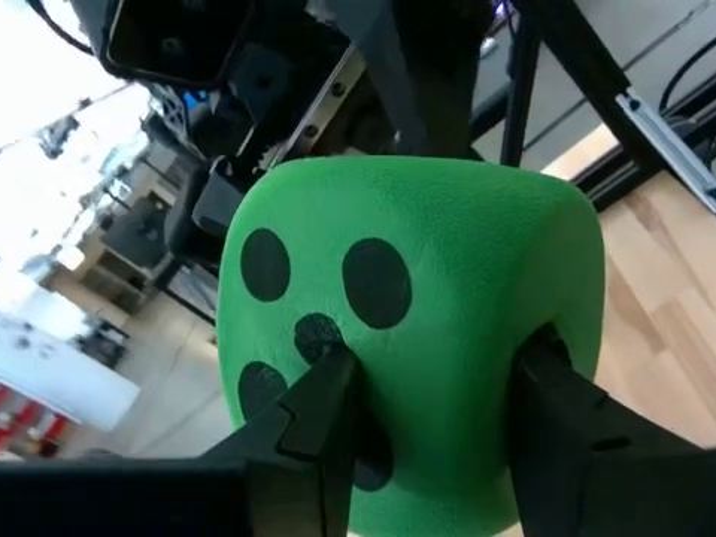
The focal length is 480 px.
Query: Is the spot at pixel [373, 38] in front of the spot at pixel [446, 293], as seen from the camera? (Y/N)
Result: N.
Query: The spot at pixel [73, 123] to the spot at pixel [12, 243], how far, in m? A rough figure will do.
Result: 1.11 metres.
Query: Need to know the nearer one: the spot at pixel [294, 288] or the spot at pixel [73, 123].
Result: The spot at pixel [294, 288].
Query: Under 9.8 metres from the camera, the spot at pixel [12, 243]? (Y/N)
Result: Y.
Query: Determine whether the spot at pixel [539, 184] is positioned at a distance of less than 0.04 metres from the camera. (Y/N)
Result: N.
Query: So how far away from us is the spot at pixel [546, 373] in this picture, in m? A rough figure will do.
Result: 0.08 metres.
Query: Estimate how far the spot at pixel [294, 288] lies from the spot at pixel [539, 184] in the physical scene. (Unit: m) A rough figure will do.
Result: 0.05 metres.
